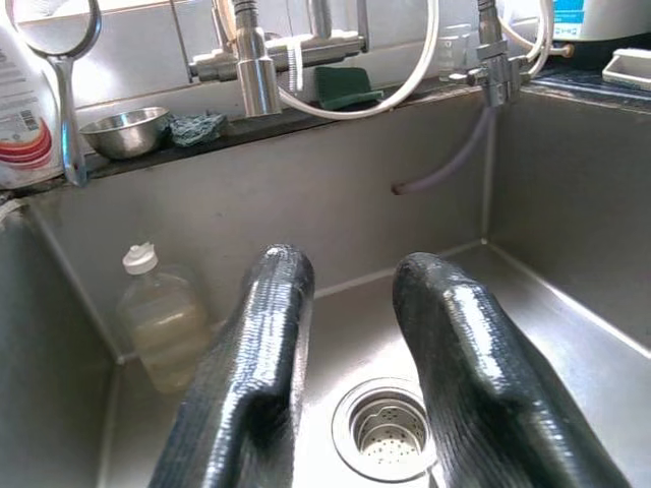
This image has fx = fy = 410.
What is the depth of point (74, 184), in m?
0.385
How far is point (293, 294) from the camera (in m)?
0.073
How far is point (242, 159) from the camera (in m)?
0.431
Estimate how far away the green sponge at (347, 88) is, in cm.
48.6
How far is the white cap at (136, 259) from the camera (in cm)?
35.0
